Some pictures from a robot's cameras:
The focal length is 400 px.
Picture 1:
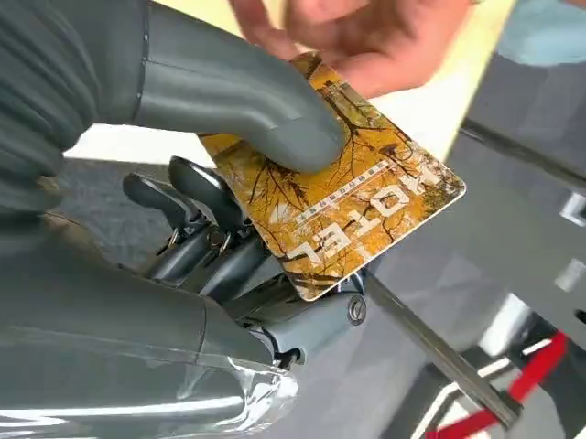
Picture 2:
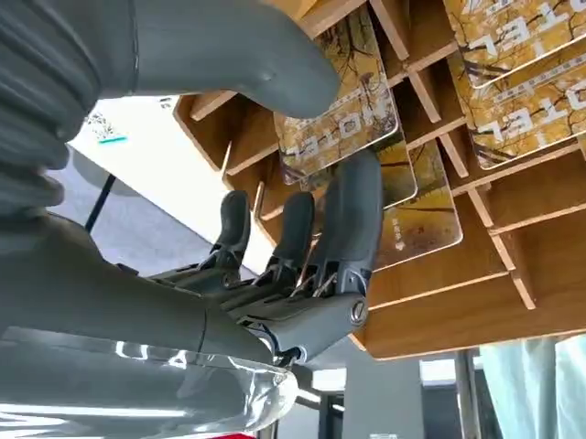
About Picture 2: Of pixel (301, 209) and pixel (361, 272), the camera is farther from pixel (301, 209).
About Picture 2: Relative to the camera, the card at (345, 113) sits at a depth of 5.9 inches.
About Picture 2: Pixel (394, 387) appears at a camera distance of 39.6 inches.
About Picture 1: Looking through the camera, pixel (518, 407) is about 39.7 inches away.
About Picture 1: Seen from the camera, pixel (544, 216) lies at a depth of 32.5 inches.
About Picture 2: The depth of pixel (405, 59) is 5.4 inches.
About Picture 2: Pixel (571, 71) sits 4.5 inches from the camera.
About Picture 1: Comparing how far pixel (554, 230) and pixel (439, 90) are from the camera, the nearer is pixel (439, 90).
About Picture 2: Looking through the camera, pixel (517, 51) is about 4.3 inches away.
